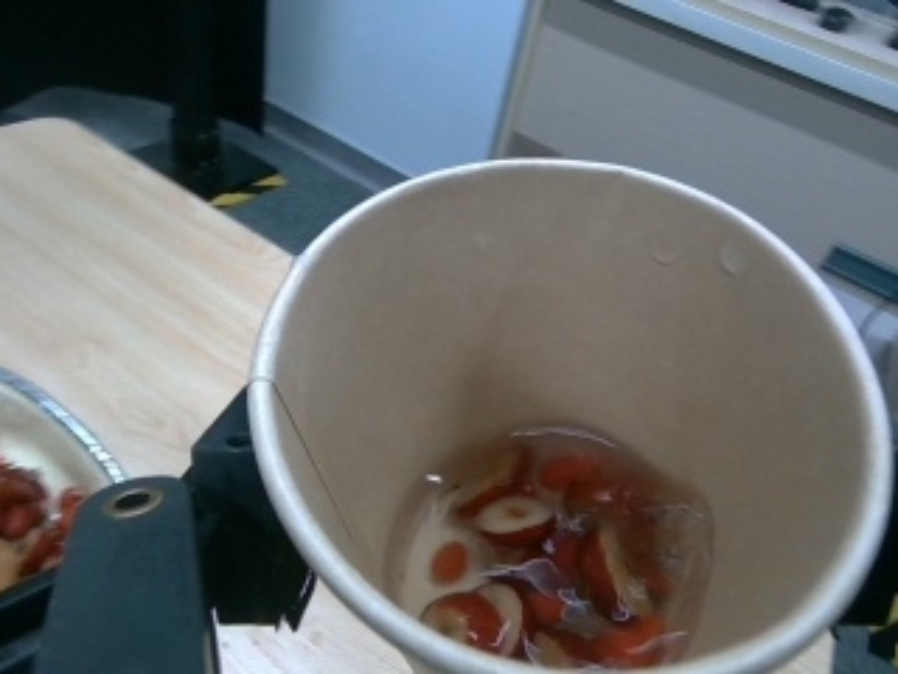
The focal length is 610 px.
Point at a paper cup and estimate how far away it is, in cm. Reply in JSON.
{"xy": [571, 405], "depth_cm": 13.7}
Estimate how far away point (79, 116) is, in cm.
156.6
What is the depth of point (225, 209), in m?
1.57
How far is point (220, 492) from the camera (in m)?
0.07
